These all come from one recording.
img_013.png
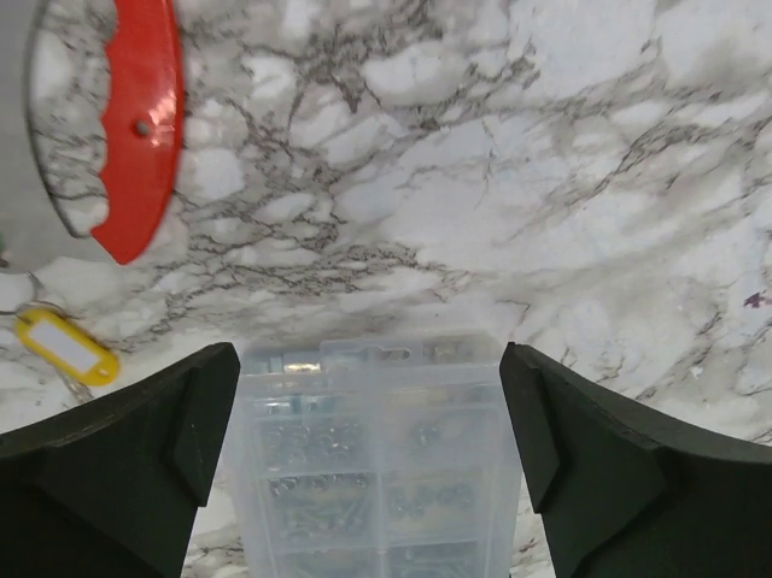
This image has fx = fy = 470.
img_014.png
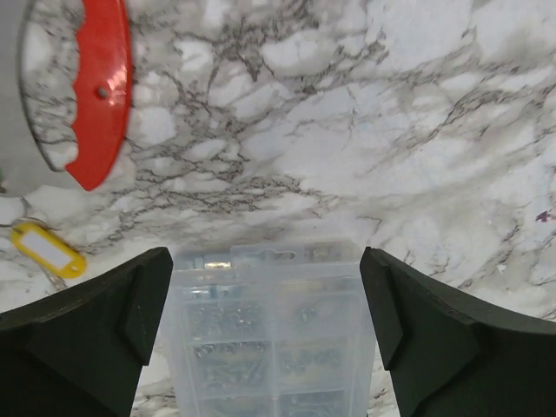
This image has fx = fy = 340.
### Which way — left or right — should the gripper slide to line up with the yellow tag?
left

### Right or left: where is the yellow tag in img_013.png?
left

